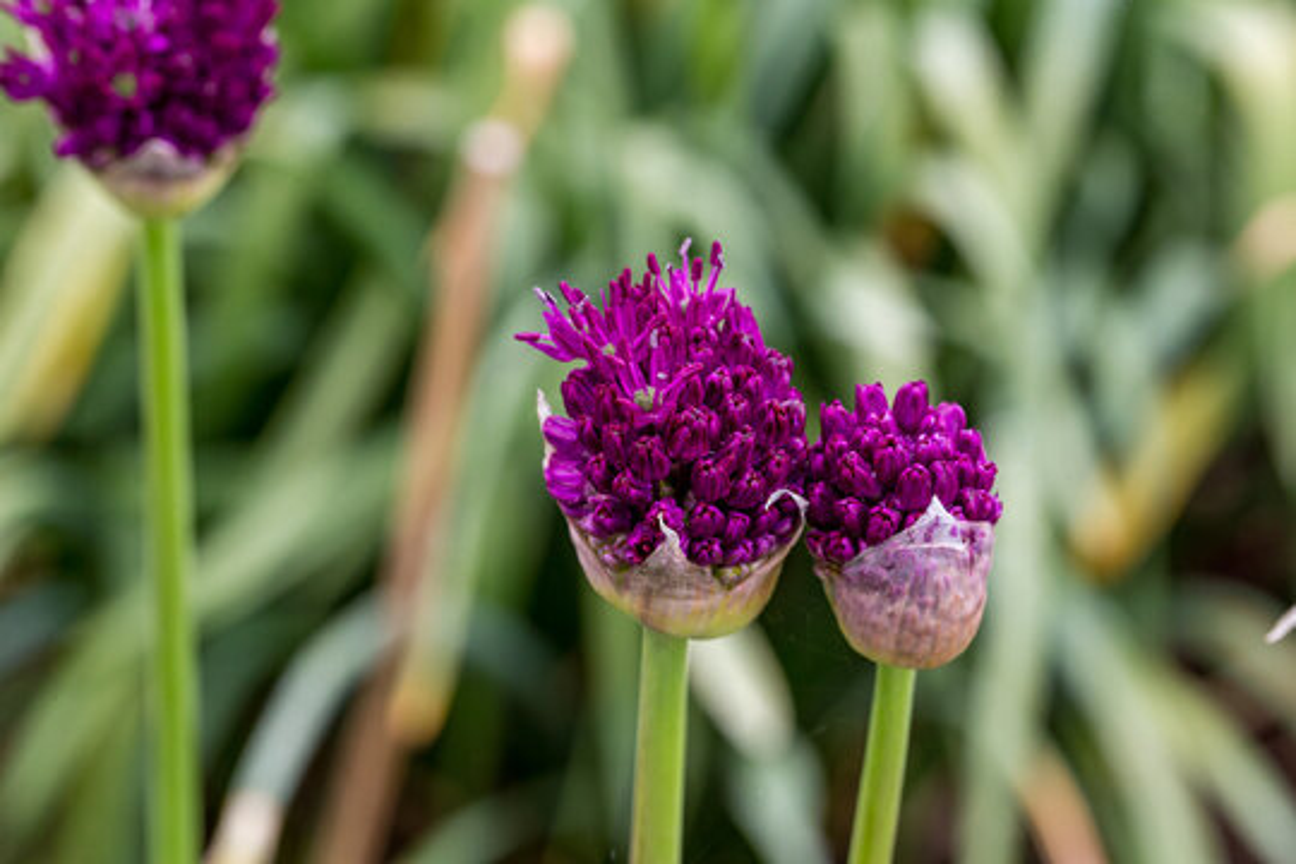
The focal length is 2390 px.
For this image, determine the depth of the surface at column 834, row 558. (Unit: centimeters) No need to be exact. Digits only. 40
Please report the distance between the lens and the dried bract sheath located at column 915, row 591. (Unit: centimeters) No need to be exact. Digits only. 40
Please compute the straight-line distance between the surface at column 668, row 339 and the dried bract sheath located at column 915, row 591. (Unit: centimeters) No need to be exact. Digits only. 6
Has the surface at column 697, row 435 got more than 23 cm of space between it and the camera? Yes.
